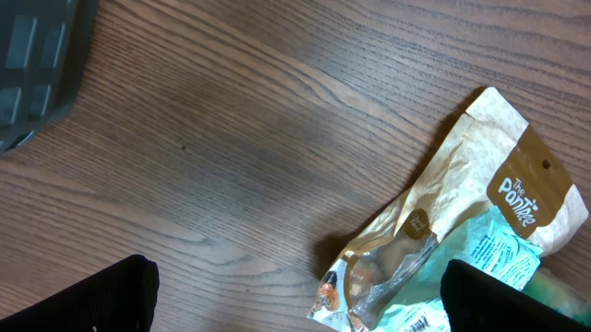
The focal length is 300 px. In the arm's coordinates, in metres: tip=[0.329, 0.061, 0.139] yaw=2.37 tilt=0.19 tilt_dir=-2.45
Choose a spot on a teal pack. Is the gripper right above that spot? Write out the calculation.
Teal pack: at (483, 243)
Going straight down, the gripper lands at: (291, 161)
Offset right in the image: about 0.128 m
Offset up in the image: about -0.043 m
Image right, in the arm's axes = (cos(yaw), sin(yaw)) = (cos(2.37), sin(2.37)) = (-0.717, 0.697)
Image up, in the arm's axes = (-sin(yaw), cos(yaw)) = (-0.697, -0.717)
Move = offset right * image right + offset up * image up = 0.128 * (-0.717, 0.697) + (-0.043) * (-0.697, -0.717) = (-0.062, 0.120) m
Goal = tip + move = (0.329, 0.061) + (-0.062, 0.120) = (0.267, 0.181) m
Length of the move = sqrt((-0.062)^2 + 0.120^2) = 0.135 m
Lined up (within 0.02 m)? 0.135 >= 0.02, so no
